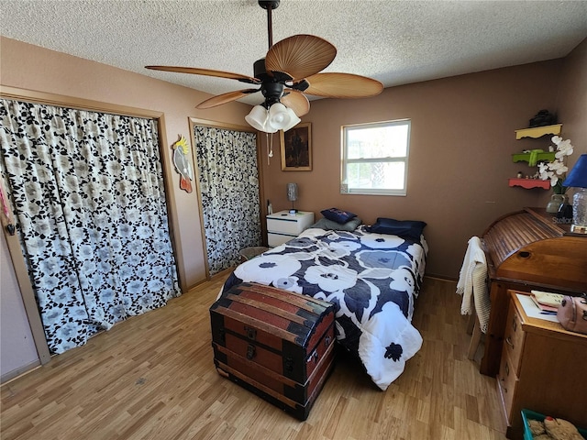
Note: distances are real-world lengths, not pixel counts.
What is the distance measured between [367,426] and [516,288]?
4.11ft

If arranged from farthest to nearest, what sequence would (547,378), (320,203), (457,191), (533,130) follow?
(320,203), (457,191), (533,130), (547,378)

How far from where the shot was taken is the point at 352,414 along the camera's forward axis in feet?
5.04

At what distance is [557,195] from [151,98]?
359cm

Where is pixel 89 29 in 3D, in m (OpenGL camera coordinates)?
(-1.37, 1.27, -1.69)

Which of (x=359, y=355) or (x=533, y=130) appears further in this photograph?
(x=533, y=130)

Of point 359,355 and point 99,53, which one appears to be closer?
point 359,355

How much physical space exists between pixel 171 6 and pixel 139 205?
178 cm

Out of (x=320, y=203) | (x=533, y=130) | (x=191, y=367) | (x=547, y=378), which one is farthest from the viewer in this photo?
(x=320, y=203)

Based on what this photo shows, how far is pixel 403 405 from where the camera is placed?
158 centimetres

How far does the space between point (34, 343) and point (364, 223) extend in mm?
3562

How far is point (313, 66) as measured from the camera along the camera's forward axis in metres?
1.14

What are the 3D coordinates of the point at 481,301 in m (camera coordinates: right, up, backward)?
(1.30, -0.56, -1.75)

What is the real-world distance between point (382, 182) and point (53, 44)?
3.45 metres

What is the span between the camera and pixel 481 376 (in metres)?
1.77

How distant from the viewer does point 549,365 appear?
4.10 feet

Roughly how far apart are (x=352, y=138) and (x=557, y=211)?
2.31m

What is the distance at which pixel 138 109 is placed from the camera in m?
2.48

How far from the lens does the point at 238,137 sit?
3.73 metres

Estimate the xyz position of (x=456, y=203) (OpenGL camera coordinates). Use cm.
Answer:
(190, 20, -295)

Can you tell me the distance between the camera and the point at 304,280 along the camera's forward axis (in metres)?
1.97

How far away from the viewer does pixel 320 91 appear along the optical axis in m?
1.59

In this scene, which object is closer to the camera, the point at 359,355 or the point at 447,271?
the point at 359,355
